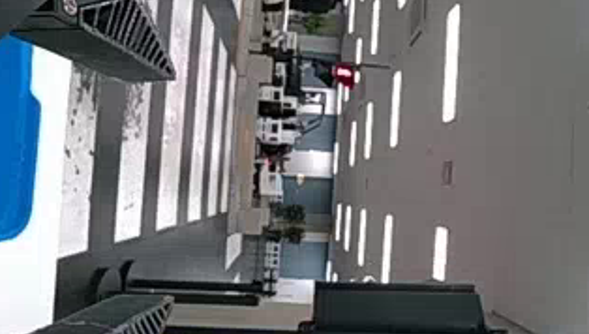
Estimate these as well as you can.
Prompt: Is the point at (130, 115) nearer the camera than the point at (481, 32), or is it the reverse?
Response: The point at (130, 115)

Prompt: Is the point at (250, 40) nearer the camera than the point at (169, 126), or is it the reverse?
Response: The point at (169, 126)

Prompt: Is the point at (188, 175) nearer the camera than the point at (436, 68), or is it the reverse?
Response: The point at (188, 175)

